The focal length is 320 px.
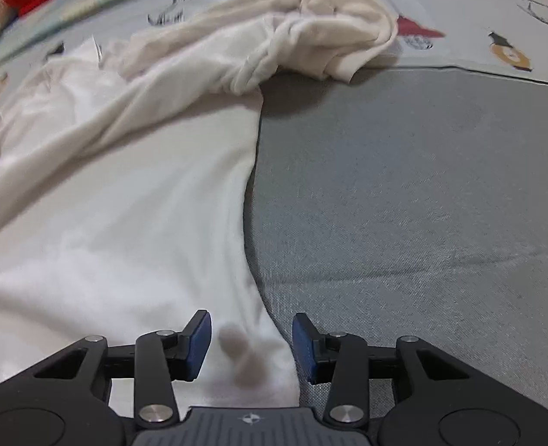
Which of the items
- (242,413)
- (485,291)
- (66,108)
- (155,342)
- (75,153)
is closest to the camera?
(242,413)

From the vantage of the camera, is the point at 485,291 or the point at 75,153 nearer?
the point at 485,291

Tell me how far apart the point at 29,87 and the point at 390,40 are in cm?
48.4

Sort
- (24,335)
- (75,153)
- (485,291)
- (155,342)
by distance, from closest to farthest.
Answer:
(155,342)
(485,291)
(24,335)
(75,153)

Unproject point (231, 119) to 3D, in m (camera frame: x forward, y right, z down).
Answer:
(0.265, -0.035, -0.088)

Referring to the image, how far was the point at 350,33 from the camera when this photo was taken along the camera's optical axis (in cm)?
25.1

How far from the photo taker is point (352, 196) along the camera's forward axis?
225 millimetres

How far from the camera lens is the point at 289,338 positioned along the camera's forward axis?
0.619ft

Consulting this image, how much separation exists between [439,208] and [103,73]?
39.6 centimetres

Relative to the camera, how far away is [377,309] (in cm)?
19.0

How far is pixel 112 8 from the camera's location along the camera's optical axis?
0.457 m

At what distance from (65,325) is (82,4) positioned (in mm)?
664

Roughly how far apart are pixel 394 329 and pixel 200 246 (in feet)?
0.460

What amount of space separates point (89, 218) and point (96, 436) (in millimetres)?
243

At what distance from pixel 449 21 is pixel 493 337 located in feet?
1.226

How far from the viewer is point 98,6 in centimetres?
47.0

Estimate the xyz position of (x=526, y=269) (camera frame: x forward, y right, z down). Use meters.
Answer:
(0.183, 0.186, 0.030)

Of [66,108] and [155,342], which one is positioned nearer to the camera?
[155,342]

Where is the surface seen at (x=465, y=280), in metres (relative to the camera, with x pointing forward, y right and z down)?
(0.188, 0.129, 0.036)

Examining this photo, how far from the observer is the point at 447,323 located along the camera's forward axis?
0.587ft

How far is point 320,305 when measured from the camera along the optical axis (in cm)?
19.6

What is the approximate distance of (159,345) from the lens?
0.084 metres

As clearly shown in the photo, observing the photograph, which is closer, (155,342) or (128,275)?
(155,342)
